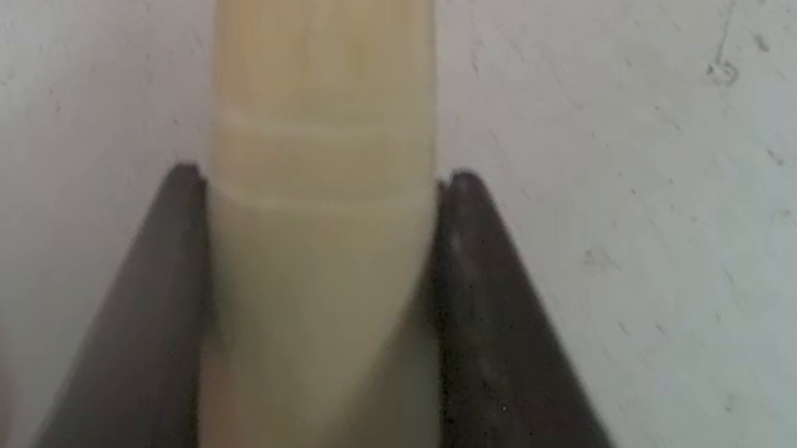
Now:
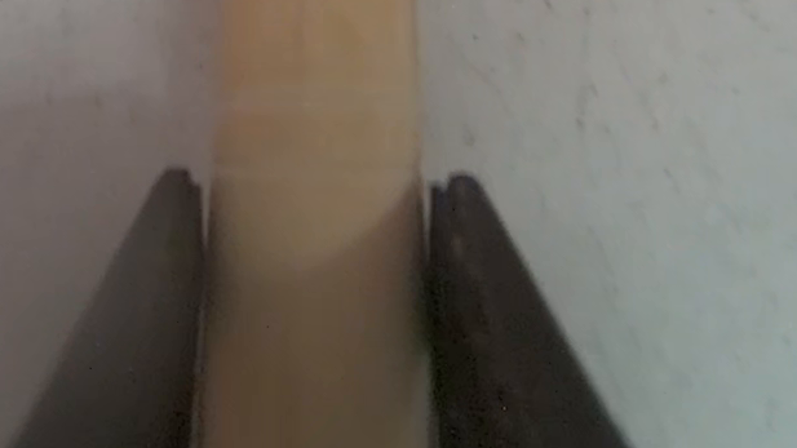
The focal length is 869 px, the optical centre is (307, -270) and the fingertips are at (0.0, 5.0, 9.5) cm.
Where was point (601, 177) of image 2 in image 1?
[492, 97]
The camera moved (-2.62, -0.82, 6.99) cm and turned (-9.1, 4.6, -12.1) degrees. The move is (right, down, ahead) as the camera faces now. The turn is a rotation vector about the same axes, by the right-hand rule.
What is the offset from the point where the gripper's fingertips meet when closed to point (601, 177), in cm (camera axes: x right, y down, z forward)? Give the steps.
Match in image 1: (492, 97)
Lens distortion: small
Without the rotation = (492, 97) rotated by (9.1, -4.6, 12.1) degrees = (351, -38)
Parallax in x = 351 − 601 = -250 px
Pixels from centre = 351 − 307 = 44 px
Depth = (focal length × move right − pixels from centre × move ahead) / parallax = (869 × (-2.62) − 44 × 6.99) / (-250) = (-2276.78 − 307.56) / (-250) = -2584.34 / (-250) = 10.3 cm
Right of the camera ≈ 3.5 cm
Down from the camera ≈ 5.0 cm
Offset = (right, down, depth) − fingertips = (3.5, 5.0, 10.3) − (0.0, 5.0, 9.5) = (3.5, 0.0, 0.8) cm
Between the fingers? maybe
